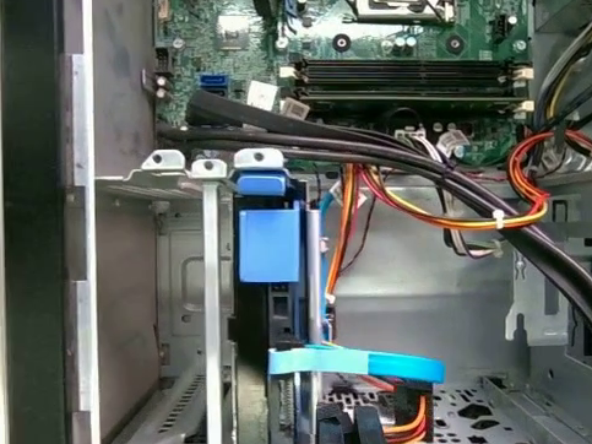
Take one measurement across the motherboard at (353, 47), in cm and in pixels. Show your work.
Physical size ≈ 24.0 cm
Opposite edges: (156, 47), (528, 47)
Size in pixels = 528 − 156 = 372 px
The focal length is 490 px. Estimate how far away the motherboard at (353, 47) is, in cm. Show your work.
Distance from the camera = focal length × physical size / size in pixels = 490 × 24.0 / 372 = 31.6 cm
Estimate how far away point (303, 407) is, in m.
0.19
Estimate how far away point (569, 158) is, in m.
0.29
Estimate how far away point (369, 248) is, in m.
0.33
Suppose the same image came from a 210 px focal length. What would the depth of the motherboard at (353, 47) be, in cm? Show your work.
Distance from the camera = focal length × physical size / size in pixels = 210 × 24.0 / 372 = 13.5 cm
